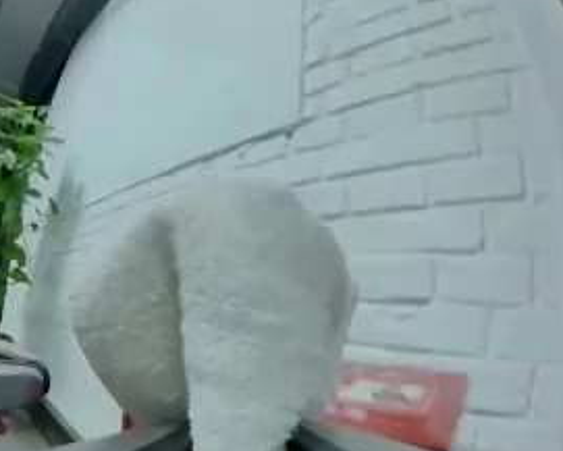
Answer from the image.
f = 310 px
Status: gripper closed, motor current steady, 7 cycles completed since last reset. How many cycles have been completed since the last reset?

7 cycles

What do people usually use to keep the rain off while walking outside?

An umbrella

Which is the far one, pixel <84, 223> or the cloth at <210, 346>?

Pixel <84, 223>

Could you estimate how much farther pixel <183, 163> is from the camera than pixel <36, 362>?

0.625 metres

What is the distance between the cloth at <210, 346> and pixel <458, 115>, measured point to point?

0.463 metres

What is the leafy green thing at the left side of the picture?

A plant

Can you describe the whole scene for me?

A pale, fluffy cloth is bunched up in front of the camera, close to the gripper. Behind it is a white brick wall with a smooth white panel, and a red object sits near the bottom. Some green leaves show at the left edge.

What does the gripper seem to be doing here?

Handling a cloth

